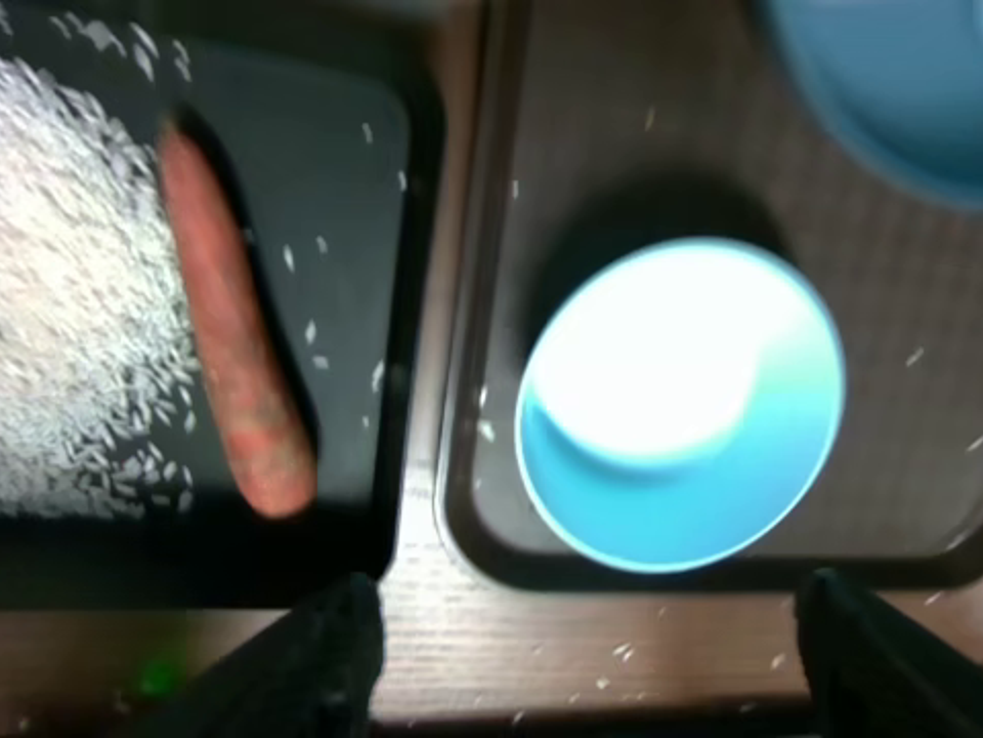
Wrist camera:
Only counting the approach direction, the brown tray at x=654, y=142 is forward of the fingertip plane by 189 mm.
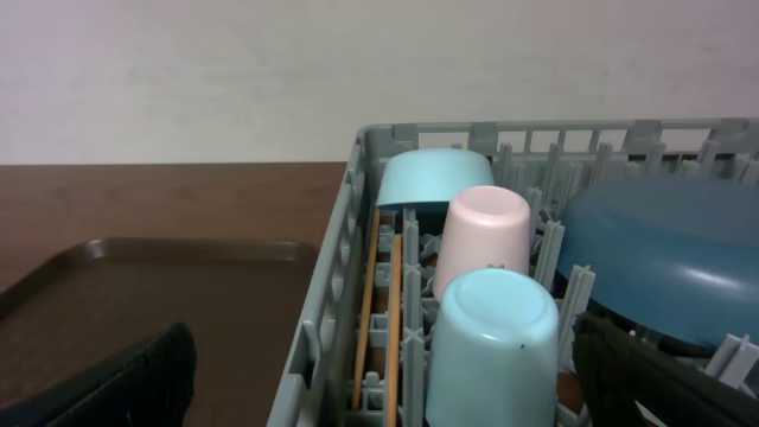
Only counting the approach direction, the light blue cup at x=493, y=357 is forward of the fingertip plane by 60 mm.
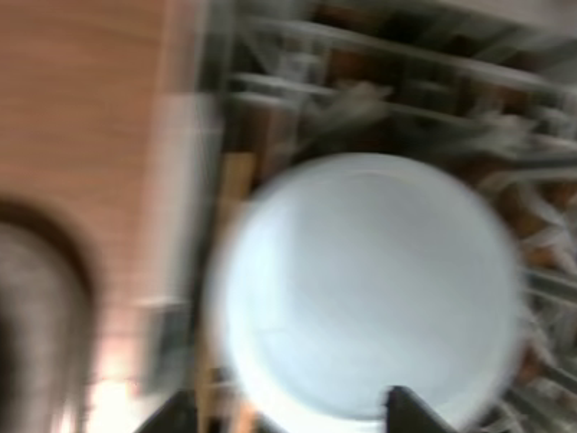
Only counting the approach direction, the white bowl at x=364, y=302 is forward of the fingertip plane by 56 mm.
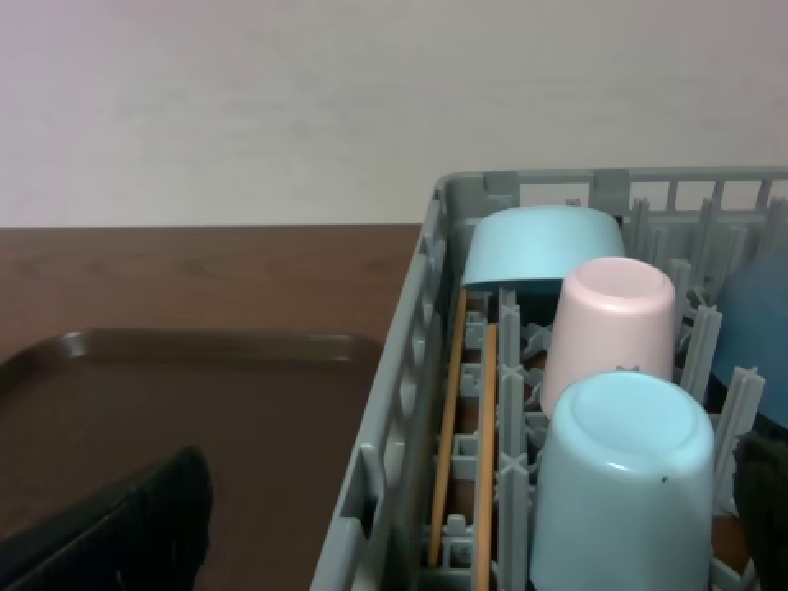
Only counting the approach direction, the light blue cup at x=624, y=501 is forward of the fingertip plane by 59 mm.
